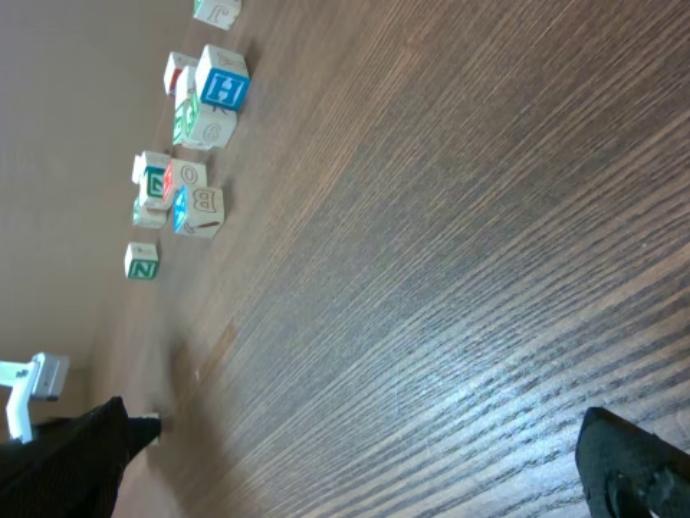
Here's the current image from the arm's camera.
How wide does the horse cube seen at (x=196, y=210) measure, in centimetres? ~3.6 centimetres
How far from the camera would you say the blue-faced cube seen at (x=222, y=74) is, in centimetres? ~33.1 centimetres
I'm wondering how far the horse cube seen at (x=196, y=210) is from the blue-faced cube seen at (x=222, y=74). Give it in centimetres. ~10.0 centimetres
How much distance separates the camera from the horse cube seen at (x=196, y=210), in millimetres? ~346 millimetres
